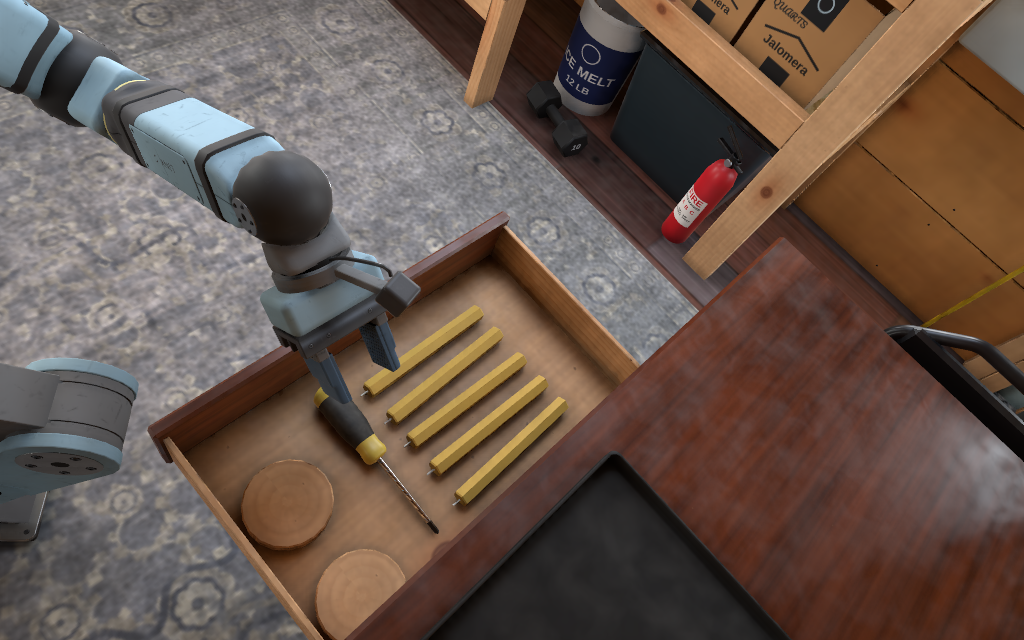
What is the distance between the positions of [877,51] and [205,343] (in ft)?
4.86

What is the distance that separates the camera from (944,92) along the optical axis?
171.8 cm

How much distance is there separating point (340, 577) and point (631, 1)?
1.47 m

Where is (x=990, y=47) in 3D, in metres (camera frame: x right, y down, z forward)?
(1.063, -0.605, 1.471)

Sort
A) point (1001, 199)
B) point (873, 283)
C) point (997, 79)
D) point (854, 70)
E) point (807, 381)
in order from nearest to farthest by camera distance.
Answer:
point (807, 381)
point (854, 70)
point (997, 79)
point (1001, 199)
point (873, 283)

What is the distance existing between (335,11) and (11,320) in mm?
1243

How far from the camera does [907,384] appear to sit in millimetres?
874

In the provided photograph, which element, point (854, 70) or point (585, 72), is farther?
point (585, 72)

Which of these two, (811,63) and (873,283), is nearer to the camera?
(811,63)

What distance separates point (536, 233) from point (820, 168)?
2.986ft

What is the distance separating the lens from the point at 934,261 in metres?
1.96

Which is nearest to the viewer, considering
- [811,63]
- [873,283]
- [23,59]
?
[23,59]

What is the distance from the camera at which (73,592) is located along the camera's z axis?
1136mm

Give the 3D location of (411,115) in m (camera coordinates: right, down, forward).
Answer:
(-0.286, -0.582, 1.883)

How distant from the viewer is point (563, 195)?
74.86 inches

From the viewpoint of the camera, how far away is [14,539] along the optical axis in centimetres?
112.8

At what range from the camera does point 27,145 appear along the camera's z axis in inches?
59.29

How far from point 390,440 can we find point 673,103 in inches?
55.93

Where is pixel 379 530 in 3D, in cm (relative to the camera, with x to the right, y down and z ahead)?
(-14.0, 22.3, 70.0)

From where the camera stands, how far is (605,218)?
6.250 ft

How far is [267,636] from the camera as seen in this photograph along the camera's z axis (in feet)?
3.89

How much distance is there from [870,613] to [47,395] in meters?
0.96

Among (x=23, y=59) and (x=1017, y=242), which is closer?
(x=23, y=59)
